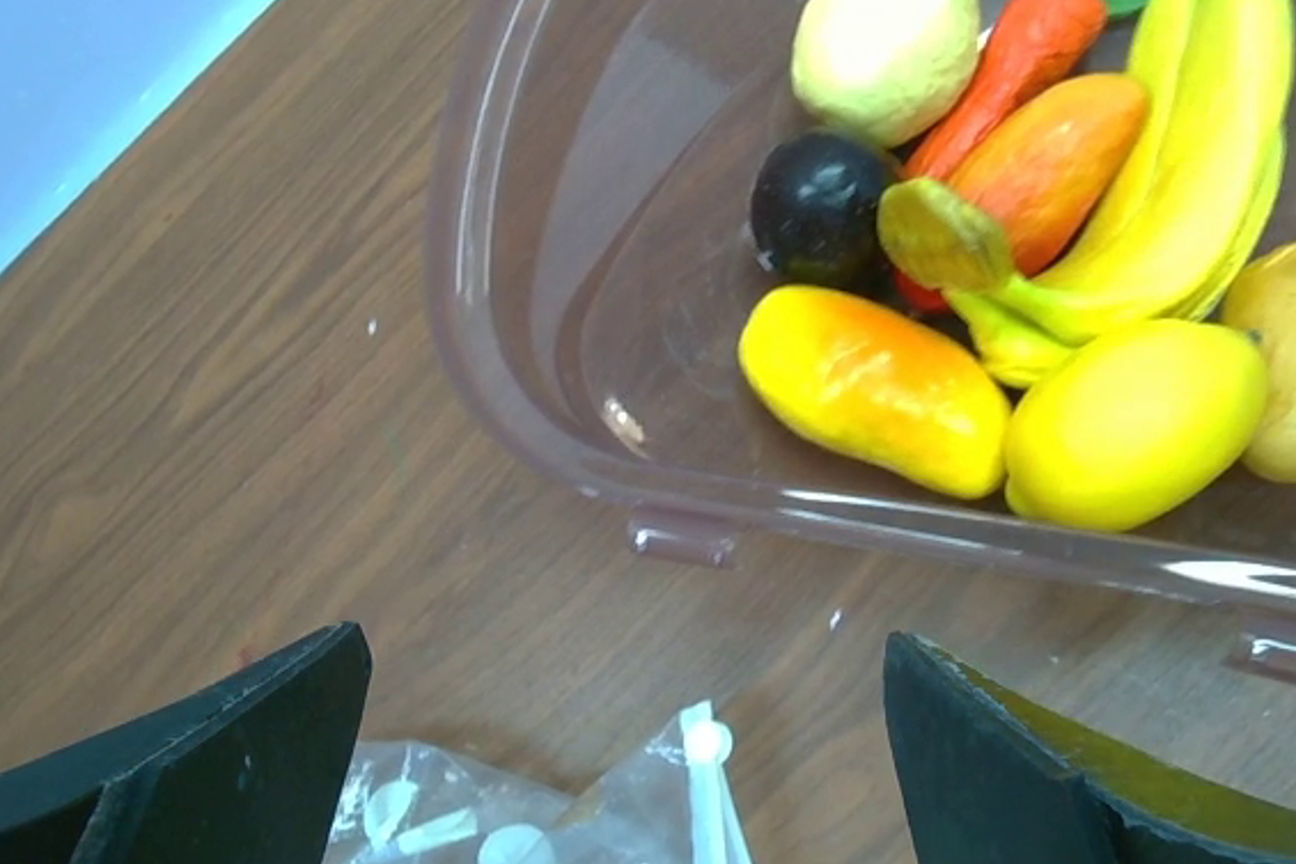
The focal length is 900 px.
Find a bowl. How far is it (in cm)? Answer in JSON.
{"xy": [618, 108], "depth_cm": 44.8}
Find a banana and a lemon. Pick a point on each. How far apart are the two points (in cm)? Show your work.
Banana: at (1235, 81), depth ≈ 31.3 cm
Lemon: at (1143, 418), depth ≈ 28.5 cm
Difference across the image ≈ 13.2 cm
Depth difference = 31.3 - 28.5 = 2.8 cm
Distance = √(difference across the image² + depth difference²) = √(13.2² + 2.8²) = 13.5 cm
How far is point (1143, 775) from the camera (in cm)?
8.7
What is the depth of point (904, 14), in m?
0.350
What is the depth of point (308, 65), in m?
0.496
